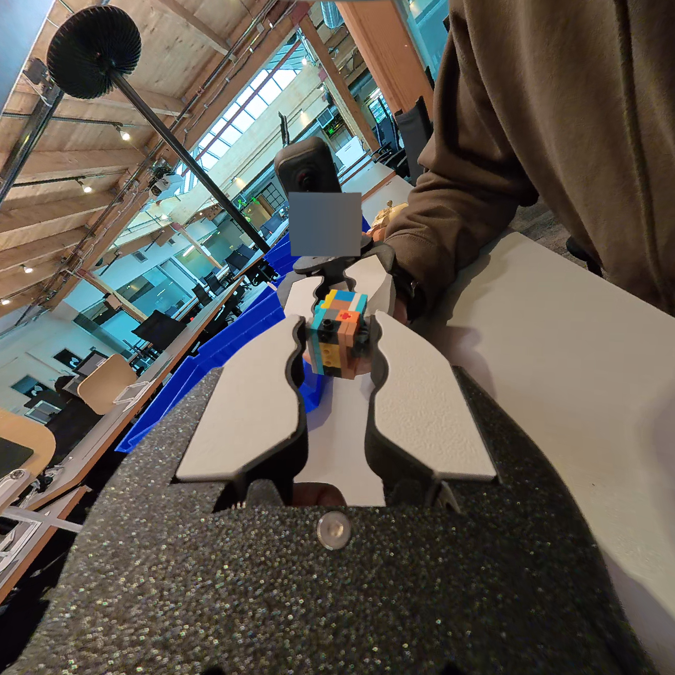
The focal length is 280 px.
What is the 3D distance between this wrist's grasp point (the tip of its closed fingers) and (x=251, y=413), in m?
0.08

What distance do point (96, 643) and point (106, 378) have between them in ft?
7.11

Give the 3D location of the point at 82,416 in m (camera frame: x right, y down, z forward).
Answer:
(-1.866, 0.580, 2.072)

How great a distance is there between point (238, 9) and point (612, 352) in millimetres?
6239

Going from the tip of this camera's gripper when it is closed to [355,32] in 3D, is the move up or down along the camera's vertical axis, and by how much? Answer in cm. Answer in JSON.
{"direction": "up", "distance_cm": 135.1}

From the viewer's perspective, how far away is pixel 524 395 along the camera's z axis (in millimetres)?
200

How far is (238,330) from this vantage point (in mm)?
521

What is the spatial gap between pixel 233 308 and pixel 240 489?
137.95 inches

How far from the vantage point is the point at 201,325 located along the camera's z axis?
2.45m

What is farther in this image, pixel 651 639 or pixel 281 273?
pixel 281 273

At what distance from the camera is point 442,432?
72 mm

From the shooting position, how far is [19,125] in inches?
123.81

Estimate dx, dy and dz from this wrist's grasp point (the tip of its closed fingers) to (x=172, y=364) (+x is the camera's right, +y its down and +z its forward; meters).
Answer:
(-1.133, 0.196, 1.795)

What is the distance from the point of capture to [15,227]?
3.98 metres

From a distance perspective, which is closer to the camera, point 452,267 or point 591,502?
point 591,502

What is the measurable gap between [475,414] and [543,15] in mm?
255

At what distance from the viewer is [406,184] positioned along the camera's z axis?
122.7 cm

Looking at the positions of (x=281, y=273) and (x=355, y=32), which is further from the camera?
(x=355, y=32)

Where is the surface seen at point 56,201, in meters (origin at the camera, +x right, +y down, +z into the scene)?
(-4.584, -2.219, 4.613)

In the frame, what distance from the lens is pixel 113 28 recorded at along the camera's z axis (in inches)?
44.09

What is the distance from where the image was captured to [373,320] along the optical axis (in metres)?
0.12

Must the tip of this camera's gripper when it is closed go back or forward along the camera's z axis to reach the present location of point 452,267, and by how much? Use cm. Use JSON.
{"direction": "forward", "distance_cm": 19.4}

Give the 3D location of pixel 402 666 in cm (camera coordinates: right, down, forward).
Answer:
(0.8, 4.3, 3.7)

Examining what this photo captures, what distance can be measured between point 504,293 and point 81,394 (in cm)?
205.3

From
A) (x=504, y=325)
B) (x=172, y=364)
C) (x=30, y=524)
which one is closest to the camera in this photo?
(x=504, y=325)

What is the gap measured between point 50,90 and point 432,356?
14.622 ft

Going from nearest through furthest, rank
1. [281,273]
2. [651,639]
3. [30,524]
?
1. [651,639]
2. [281,273]
3. [30,524]
